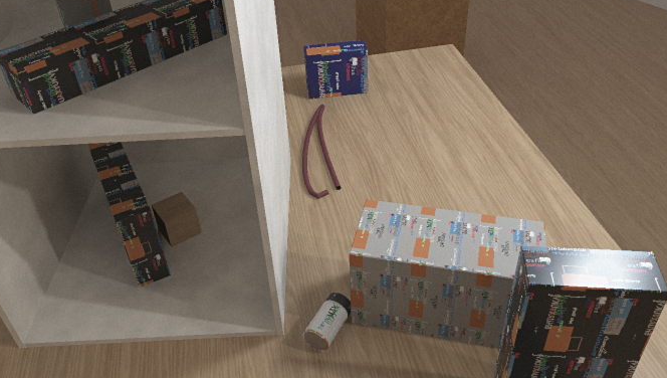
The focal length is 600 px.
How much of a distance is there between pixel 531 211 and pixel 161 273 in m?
0.413

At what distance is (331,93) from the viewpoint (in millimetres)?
897

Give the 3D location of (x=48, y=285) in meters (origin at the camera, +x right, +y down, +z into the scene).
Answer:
(-0.294, 0.099, 0.624)

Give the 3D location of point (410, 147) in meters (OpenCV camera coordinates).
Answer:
(0.101, -0.055, 0.795)

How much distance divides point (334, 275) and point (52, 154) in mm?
327

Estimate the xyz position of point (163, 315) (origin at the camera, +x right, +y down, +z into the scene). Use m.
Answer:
(-0.165, 0.122, 0.590)

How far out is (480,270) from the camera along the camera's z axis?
49.9cm

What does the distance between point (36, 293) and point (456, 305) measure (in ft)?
1.335

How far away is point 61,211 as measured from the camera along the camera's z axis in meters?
0.660

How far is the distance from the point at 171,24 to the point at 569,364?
0.404 metres

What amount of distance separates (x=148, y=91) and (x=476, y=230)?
30.1 cm

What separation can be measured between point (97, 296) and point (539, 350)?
42.5 cm

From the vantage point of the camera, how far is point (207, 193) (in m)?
0.729

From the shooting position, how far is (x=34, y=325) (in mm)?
587

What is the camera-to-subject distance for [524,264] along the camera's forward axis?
1.305ft

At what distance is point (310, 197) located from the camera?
2.377 feet

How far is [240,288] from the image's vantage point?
2.009 ft

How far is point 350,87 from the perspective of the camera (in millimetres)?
894
